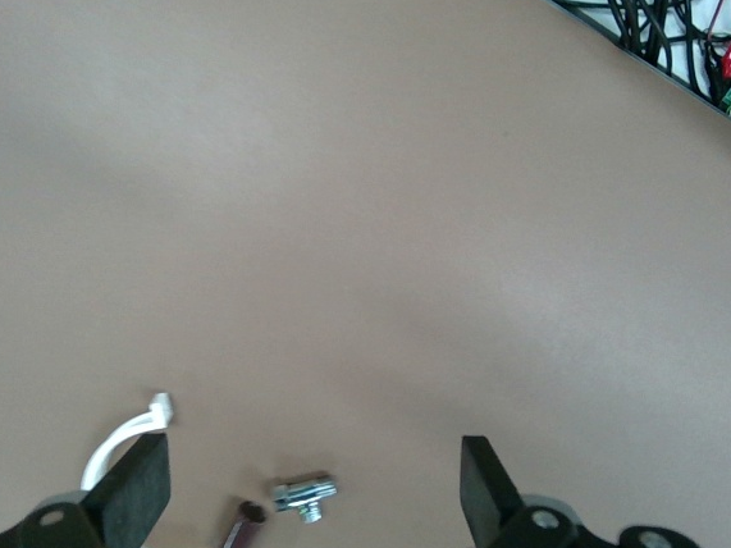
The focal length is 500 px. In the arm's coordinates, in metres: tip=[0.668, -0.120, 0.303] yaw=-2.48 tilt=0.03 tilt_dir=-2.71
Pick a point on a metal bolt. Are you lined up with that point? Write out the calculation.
Metal bolt: pixel (305, 492)
Going straight down, the gripper lands at: (325, 310)
Gap right in the picture ~ -0.025 m
Gap up in the picture ~ -0.175 m
Picture right, in the arm's axes = (cos(yaw), sin(yaw)) = (cos(-2.48), sin(-2.48)) = (-0.789, -0.614)
Picture up, in the arm's axes = (-sin(yaw), cos(yaw)) = (0.614, -0.789)
Move = gap right * picture right + gap up * picture up = -0.025 * (-0.789, -0.614) + (-0.175) * (0.614, -0.789) = (-0.088, 0.153) m
New position = tip + move = (0.668, -0.120) + (-0.088, 0.153) = (0.580, 0.033) m
Distance to move = sqrt((-0.088)**2 + 0.153**2) = 0.177 m
Lined up (within 0.02 m)? 0.177 >= 0.02, so no
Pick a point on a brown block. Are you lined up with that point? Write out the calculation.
Brown block: pixel (241, 535)
Going straight down, the gripper lands at: (325, 310)
Gap right in the picture ~ -0.086 m
Gap up in the picture ~ -0.212 m
Picture right, in the arm's axes = (cos(yaw), sin(yaw)) = (cos(-2.48), sin(-2.48)) = (-0.789, -0.614)
Picture up, in the arm's axes = (-sin(yaw), cos(yaw)) = (0.614, -0.789)
Move = gap right * picture right + gap up * picture up = -0.086 * (-0.789, -0.614) + (-0.212) * (0.614, -0.789) = (-0.062, 0.220) m
New position = tip + move = (0.668, -0.120) + (-0.062, 0.220) = (0.606, 0.100) m
Distance to move = sqrt((-0.062)**2 + 0.220**2) = 0.229 m
Lined up (within 0.02 m)? 0.229 >= 0.02, so no
